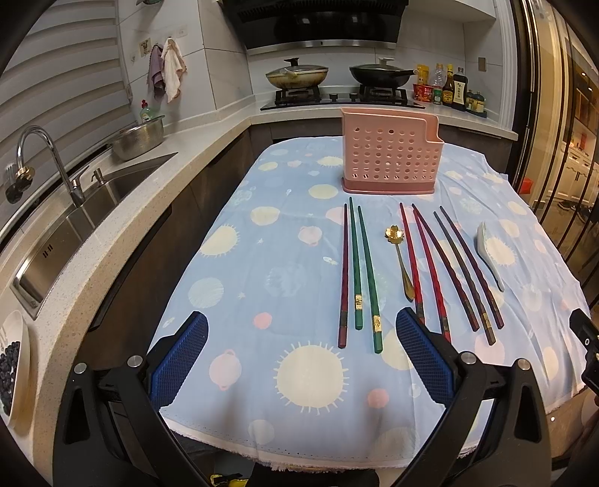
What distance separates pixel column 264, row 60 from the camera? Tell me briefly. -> Estimated at 1.075 m.
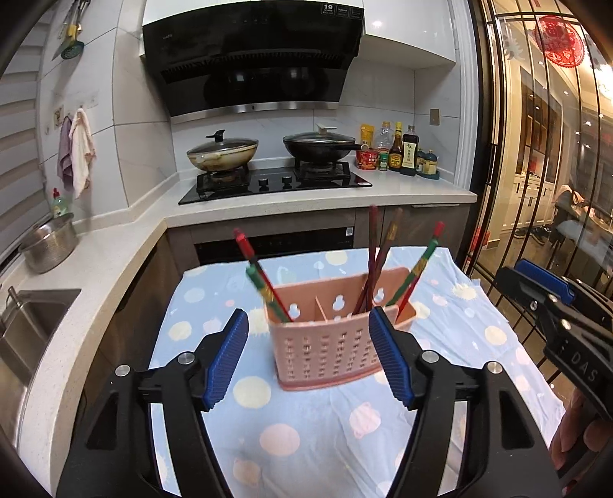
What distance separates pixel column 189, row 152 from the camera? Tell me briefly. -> Estimated at 0.842 m.
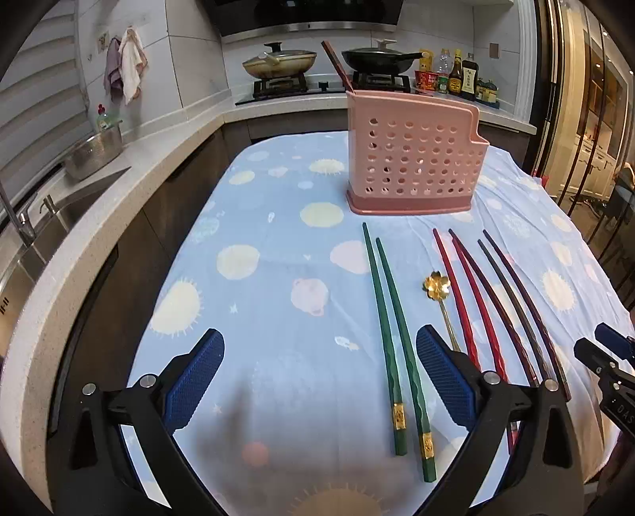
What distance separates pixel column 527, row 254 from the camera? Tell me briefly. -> Estimated at 0.232 m.
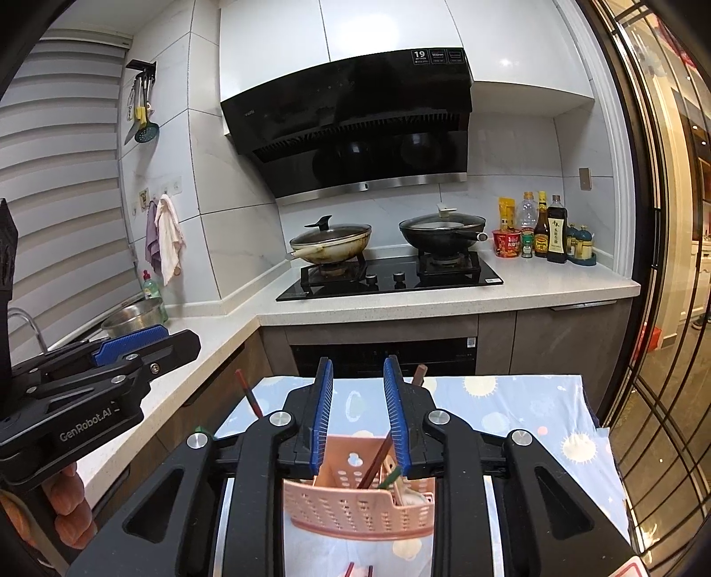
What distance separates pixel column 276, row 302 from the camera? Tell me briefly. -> Estimated at 0.931 m.
